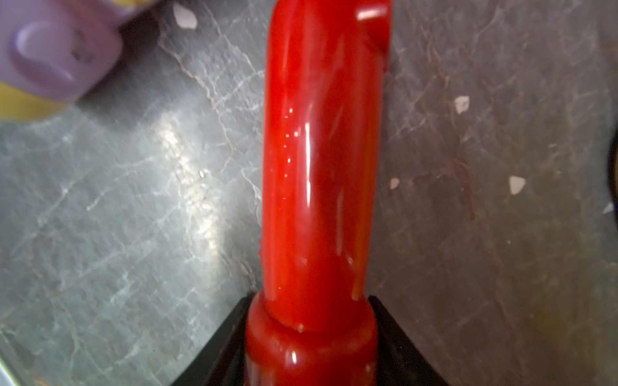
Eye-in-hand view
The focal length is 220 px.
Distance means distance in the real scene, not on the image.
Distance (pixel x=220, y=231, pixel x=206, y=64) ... 0.061 metres
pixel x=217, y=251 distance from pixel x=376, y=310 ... 0.070 metres
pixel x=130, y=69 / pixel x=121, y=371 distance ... 0.118 metres
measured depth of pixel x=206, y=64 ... 0.081 metres
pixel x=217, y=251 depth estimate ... 0.092 metres
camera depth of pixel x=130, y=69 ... 0.078 metres
